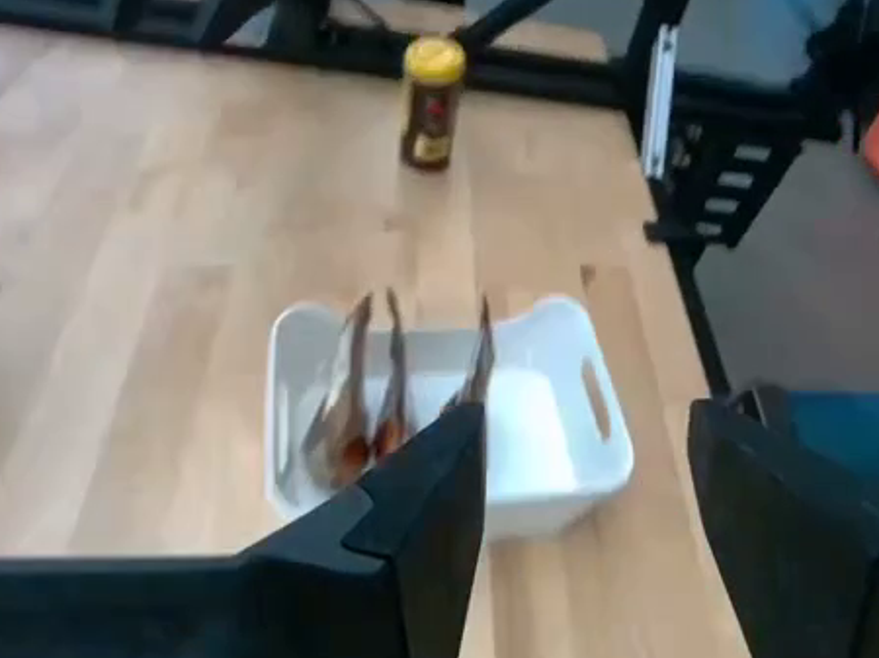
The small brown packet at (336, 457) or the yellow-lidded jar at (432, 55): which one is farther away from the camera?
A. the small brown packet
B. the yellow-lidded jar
B. the yellow-lidded jar
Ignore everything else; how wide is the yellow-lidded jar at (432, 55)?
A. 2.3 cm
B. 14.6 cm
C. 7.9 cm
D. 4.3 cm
D. 4.3 cm
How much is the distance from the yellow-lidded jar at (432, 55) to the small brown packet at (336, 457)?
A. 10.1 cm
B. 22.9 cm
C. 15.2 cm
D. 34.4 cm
D. 34.4 cm
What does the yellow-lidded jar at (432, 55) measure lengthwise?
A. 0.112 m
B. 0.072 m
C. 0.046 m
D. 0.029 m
A. 0.112 m
